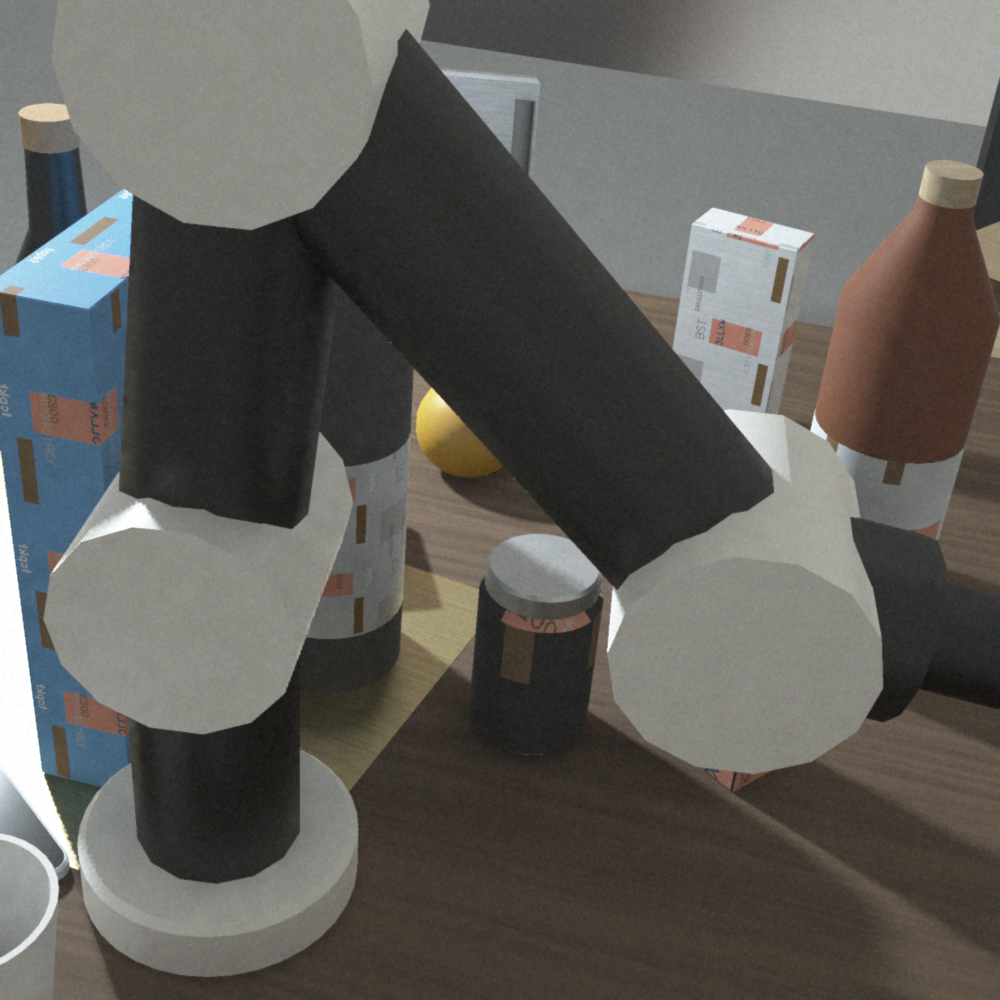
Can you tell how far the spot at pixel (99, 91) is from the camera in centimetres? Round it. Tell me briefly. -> 46 cm or so.
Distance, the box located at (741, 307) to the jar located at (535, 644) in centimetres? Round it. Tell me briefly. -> Roughly 42 cm in a straight line.
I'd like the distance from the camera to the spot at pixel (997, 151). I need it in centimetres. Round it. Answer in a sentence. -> I'd estimate 373 cm.
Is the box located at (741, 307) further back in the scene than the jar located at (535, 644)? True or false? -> True
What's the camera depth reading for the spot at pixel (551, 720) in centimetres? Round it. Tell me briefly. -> 80 cm from the camera.
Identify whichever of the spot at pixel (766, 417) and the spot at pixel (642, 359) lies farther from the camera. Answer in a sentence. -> It would be the spot at pixel (766, 417).
